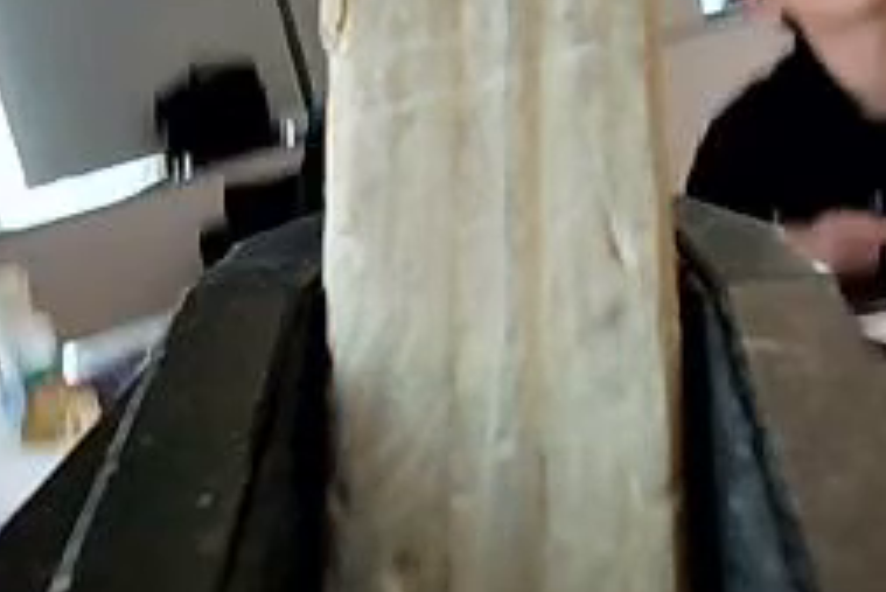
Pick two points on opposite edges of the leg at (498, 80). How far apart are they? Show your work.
True size ~ 2.4 cm
Opposite edges: (330, 80), (660, 80)
Size in the image = 660 - 330 = 330 px
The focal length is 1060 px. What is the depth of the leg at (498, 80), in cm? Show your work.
Depth = focal length * true size / size in the image = 1060 * 2.4 / 330 = 7.7 cm
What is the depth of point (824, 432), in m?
0.058
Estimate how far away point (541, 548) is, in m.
0.068
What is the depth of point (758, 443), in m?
0.059
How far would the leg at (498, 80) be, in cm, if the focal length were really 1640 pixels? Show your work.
Depth = focal length * true size / size in the image = 1640 * 2.4 / 330 = 11.9 cm
